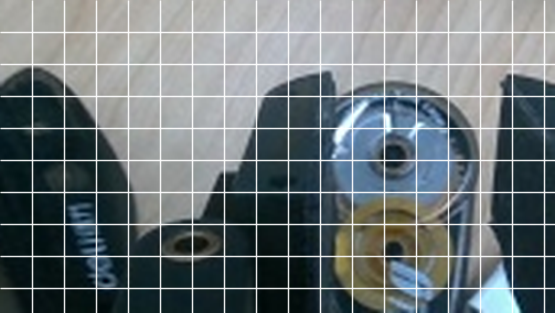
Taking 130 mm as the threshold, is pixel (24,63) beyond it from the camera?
yes
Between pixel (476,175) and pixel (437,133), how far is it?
16 mm
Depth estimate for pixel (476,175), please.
188 mm
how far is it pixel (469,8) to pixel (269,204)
176 mm
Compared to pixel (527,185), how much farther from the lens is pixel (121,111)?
140 mm
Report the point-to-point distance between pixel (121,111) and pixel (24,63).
41 mm
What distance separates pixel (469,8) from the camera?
231 mm
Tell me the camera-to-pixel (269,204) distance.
78 mm
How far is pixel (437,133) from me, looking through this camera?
194 mm
